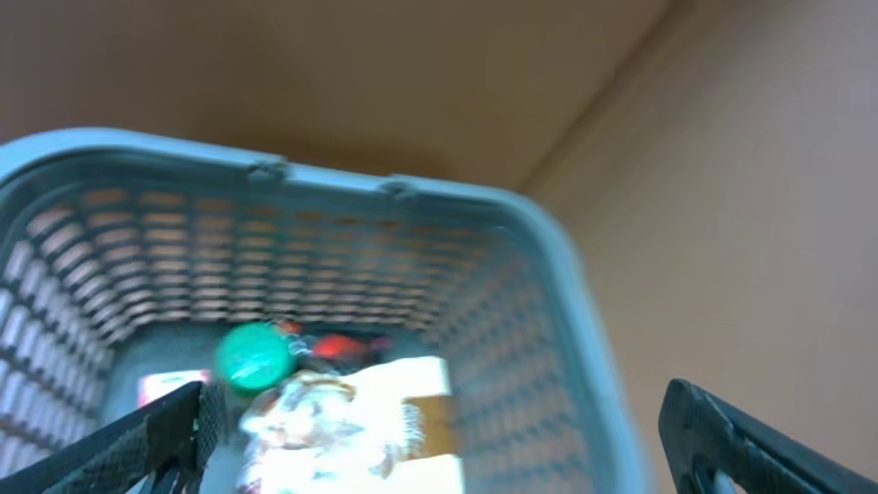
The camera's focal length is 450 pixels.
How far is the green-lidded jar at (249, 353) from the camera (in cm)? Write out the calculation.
Real span ≈ 6.6 cm
Edges: (231, 332), (276, 384)
Span in the image = sqrt((276 - 231)^2 + (384 - 332)^2) = 69 px
Depth = focal length * real span / span in the image = 450 * 6.6 / 69 = 43.0 cm
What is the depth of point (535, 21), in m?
0.476
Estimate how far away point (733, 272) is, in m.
0.559
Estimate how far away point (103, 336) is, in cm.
40.9
